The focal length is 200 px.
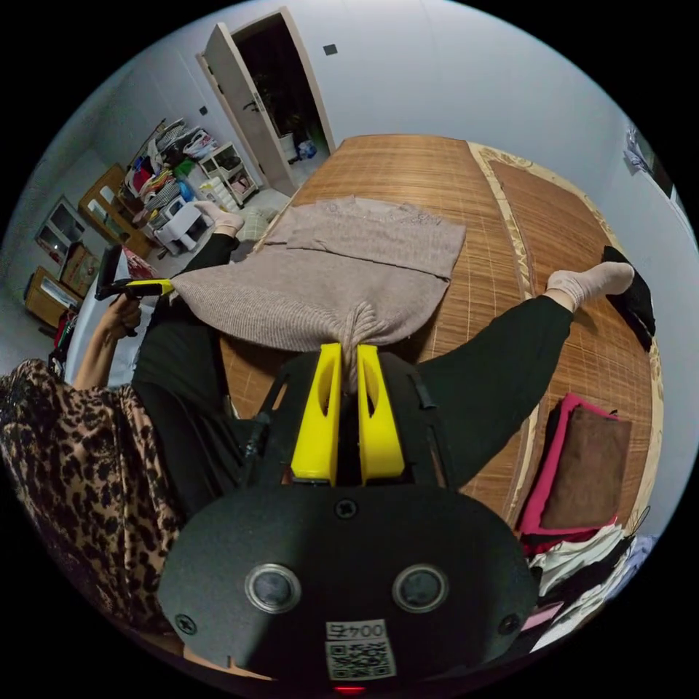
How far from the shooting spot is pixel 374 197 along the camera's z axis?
545 mm

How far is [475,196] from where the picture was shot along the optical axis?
1.588 ft

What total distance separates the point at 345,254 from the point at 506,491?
0.611 meters

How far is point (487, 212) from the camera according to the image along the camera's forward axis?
0.450m

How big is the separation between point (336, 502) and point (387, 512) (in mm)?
14

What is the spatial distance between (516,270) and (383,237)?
35.2cm

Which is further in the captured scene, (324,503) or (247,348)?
(247,348)

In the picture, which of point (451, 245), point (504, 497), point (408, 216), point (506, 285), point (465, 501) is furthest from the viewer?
point (408, 216)

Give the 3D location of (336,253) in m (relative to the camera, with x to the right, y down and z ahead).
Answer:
(-0.025, -0.254, 0.480)

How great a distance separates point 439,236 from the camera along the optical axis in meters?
0.439

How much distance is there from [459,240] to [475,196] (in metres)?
0.297

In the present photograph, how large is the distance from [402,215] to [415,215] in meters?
0.038

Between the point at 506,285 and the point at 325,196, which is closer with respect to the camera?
the point at 506,285

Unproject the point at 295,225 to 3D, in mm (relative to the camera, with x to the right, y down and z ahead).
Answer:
(-156, -396, 544)

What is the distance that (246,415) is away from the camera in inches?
15.58

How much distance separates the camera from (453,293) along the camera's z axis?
0.388m

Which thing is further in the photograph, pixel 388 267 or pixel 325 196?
pixel 325 196

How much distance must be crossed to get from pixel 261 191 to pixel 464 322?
2691 millimetres

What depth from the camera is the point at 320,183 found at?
2.105 ft

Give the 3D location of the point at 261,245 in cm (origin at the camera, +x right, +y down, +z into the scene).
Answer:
(-27.0, -34.4, 55.7)

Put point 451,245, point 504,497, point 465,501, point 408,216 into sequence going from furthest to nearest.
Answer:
point 408,216 > point 451,245 > point 504,497 > point 465,501

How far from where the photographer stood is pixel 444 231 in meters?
0.442

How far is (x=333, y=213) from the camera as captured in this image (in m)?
0.539
